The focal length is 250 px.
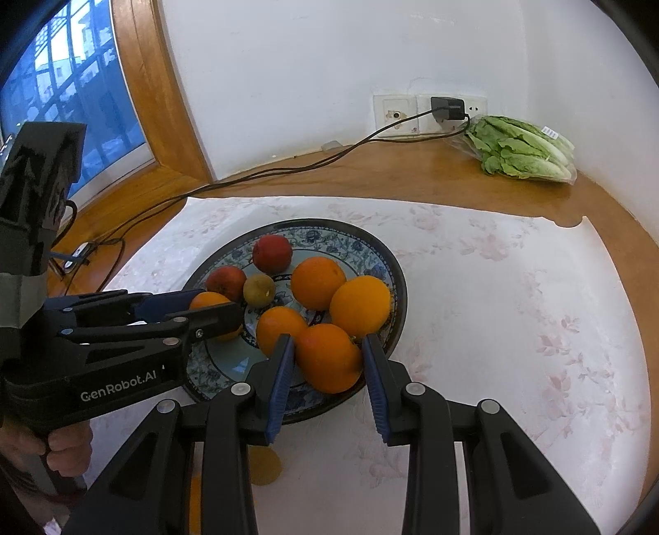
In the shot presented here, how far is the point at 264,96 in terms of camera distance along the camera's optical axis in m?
0.35

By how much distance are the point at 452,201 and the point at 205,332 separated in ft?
0.90

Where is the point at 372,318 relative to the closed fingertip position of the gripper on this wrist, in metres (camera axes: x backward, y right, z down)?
(-0.004, 0.022, -0.014)

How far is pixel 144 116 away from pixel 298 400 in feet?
1.69

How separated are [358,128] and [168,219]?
385mm

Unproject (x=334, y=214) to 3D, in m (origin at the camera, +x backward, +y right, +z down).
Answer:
(-0.271, 0.005, -0.067)

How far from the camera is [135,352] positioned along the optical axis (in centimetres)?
6.9

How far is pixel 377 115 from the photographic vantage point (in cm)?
40.3

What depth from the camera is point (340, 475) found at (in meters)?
0.10

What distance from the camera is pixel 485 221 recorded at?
0.715 ft

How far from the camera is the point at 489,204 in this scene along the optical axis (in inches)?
9.75

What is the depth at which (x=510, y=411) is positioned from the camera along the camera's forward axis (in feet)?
0.33

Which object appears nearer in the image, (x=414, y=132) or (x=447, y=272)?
(x=447, y=272)

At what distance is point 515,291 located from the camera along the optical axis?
0.507 feet

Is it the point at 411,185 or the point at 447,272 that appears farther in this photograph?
the point at 411,185

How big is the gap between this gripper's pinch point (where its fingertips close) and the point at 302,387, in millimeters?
31

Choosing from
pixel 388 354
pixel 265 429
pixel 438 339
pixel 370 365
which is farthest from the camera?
pixel 438 339

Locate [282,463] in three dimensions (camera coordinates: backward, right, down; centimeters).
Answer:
(-10.9, -2.6, 10.2)

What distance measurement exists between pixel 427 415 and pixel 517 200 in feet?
1.01

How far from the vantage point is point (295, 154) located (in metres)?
0.44

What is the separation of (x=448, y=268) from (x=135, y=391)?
8.17 inches

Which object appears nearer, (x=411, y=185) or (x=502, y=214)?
(x=502, y=214)

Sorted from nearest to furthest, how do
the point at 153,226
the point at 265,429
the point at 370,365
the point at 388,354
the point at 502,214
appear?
1. the point at 265,429
2. the point at 370,365
3. the point at 388,354
4. the point at 502,214
5. the point at 153,226

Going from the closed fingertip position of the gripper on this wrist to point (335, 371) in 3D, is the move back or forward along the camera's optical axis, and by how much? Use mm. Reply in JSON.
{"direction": "back", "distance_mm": 21}

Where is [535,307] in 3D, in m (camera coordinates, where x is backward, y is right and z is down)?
(-0.140, 0.150, 0.023)

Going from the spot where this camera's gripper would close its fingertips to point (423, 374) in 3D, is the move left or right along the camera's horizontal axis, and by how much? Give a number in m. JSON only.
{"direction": "right", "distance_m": 0.053}

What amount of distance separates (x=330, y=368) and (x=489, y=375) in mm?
96
